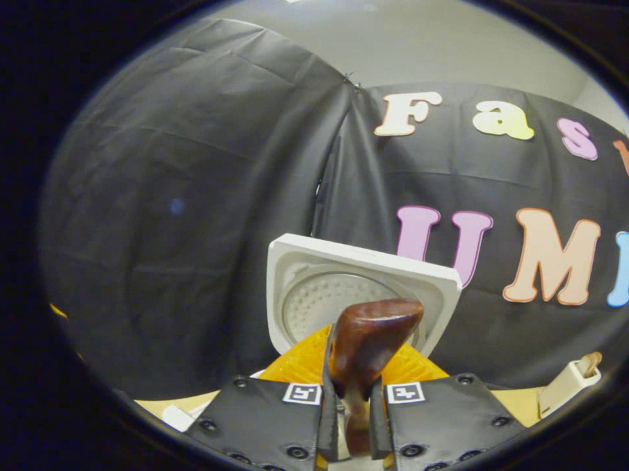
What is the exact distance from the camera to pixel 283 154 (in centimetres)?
68.5

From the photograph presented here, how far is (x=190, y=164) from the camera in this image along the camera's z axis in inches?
22.69

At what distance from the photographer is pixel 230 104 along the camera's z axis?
1.904 feet

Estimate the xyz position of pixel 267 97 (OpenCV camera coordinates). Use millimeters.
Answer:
(-193, -542, 569)

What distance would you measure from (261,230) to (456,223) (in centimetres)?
61.8

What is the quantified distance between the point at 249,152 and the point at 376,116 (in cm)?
58.1

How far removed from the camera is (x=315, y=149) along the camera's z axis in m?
0.743

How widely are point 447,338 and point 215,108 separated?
1197 millimetres

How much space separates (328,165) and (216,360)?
943 millimetres

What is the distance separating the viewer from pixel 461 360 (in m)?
0.426

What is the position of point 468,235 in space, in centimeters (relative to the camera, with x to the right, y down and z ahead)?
(45.6, -0.4, 50.2)

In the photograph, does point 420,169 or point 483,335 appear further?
point 420,169

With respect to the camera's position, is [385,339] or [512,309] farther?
[512,309]

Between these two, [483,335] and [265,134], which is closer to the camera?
[483,335]

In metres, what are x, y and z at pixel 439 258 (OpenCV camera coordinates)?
(0.376, 0.078, 0.552)

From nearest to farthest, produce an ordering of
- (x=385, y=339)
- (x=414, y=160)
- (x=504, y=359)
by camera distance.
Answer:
(x=385, y=339), (x=504, y=359), (x=414, y=160)

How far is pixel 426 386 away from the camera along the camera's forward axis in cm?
5.3

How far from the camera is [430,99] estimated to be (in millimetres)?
622

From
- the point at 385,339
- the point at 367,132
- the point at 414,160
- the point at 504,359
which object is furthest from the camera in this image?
the point at 367,132

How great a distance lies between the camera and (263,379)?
6.8 cm

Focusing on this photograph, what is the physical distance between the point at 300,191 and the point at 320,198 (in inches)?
3.36

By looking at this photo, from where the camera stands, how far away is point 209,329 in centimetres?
58.2

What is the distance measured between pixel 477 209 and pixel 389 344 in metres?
0.651
